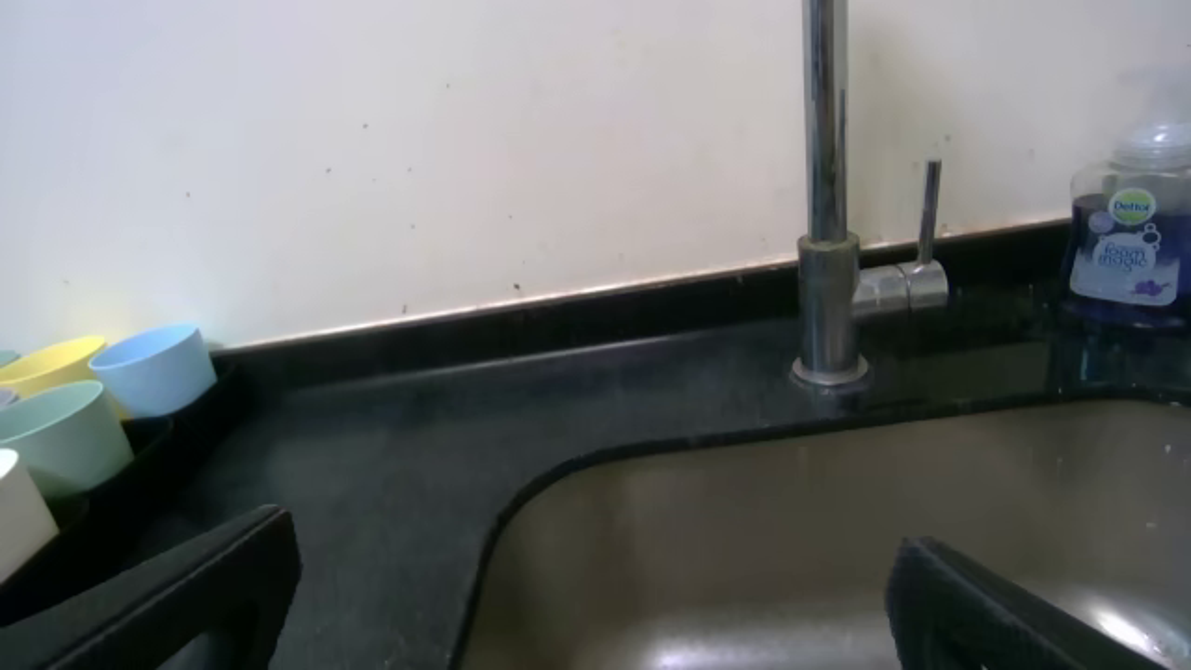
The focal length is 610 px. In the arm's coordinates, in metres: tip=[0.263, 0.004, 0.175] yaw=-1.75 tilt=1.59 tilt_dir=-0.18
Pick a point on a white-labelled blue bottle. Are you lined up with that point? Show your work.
White-labelled blue bottle: pixel (1130, 235)
Spot straight below the gripper: below the image
Gap right in the image ≈ 0.310 m
Gap up in the image ≈ 0.298 m
Image right, in the arm's axes = (cos(yaw), sin(yaw)) = (cos(-1.75), sin(-1.75)) = (-0.178, -0.984)
Image up, in the arm's axes = (-sin(yaw), cos(yaw)) = (0.984, -0.178)
Move = gap right × image right + gap up × image up = 0.310 × (-0.178, -0.984) + 0.298 × (0.984, -0.178) = (0.238, -0.358) m
New position = tip + move = (0.263, 0.004) + (0.238, -0.358) = (0.501, -0.354) m
Length of the move = √(0.238² + (-0.358)²) = 0.430 m
Lined up (within 0.02 m)? 0.430 ≥ 0.02, so no
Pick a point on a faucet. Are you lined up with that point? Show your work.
Faucet: pixel (821, 222)
Spot straight below the gripper: below the image
Gap right in the image ≈ 0.120 m
Gap up in the image ≈ 0.283 m
Image right, in the arm's axes = (cos(yaw), sin(yaw)) = (cos(-1.75), sin(-1.75)) = (-0.178, -0.984)
Image up, in the arm's axes = (-sin(yaw), cos(yaw)) = (0.984, -0.178)
Move = gap right × image right + gap up × image up = 0.120 × (-0.178, -0.984) + 0.283 × (0.984, -0.178) = (0.257, -0.168) m
New position = tip + move = (0.263, 0.004) + (0.257, -0.168) = (0.520, -0.164) m
Length of the move = √(0.257² + (-0.168)²) = 0.307 m
Lined up (within 0.02 m)? 0.307 ≥ 0.02, so no
